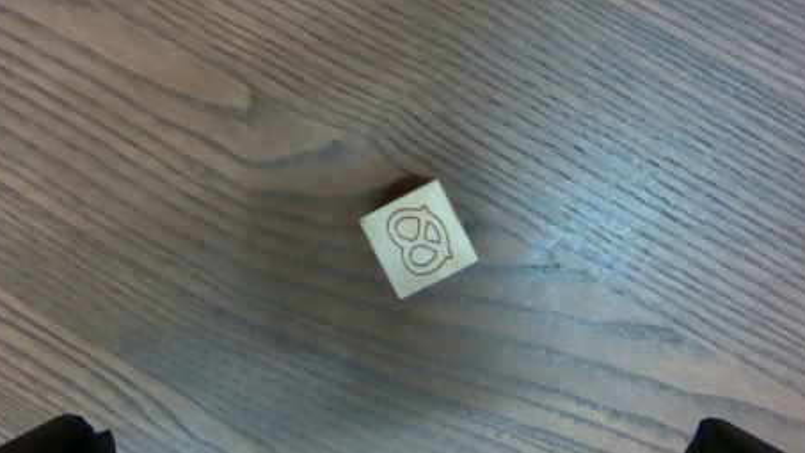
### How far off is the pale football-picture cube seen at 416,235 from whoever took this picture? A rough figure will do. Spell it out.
nineteen centimetres

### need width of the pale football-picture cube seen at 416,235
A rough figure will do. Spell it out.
three centimetres

